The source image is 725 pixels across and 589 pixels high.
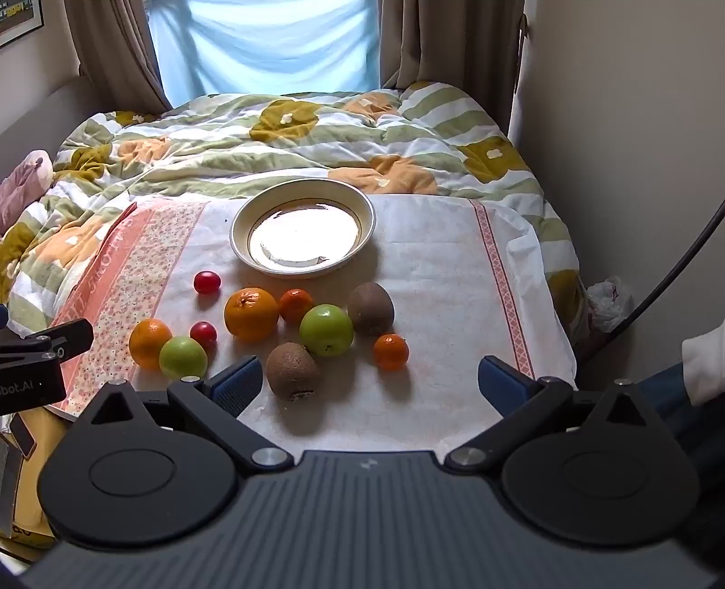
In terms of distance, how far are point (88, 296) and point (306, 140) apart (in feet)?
2.559

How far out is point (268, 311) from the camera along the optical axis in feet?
1.149

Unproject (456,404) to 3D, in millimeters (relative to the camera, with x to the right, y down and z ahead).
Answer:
(91, 127, 317)

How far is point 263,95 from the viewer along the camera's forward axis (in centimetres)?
114.3

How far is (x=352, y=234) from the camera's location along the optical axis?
1.532 feet

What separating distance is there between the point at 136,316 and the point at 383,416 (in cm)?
34.8

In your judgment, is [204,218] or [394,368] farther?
[204,218]

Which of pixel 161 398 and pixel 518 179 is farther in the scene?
pixel 518 179

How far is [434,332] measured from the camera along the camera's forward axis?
0.374m

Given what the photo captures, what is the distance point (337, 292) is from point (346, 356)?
89 millimetres

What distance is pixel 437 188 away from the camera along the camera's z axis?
84.1cm

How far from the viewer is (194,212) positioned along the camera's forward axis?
522mm

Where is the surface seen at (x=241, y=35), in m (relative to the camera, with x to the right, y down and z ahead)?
(-0.608, -1.180, 1.246)

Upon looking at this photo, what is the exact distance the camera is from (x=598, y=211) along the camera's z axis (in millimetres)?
828

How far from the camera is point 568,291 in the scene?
638 mm

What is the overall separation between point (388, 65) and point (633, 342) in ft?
4.494

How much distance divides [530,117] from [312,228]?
118.6cm

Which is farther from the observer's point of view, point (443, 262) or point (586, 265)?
point (586, 265)

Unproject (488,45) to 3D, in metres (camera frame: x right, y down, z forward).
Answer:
(0.521, -0.997, 1.126)

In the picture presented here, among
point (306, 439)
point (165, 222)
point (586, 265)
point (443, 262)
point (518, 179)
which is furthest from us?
point (586, 265)

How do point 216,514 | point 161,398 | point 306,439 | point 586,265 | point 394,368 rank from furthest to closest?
point 586,265 > point 394,368 > point 306,439 > point 161,398 > point 216,514

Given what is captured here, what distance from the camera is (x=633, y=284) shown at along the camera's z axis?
2.238 ft

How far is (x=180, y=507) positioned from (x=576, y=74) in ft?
4.160
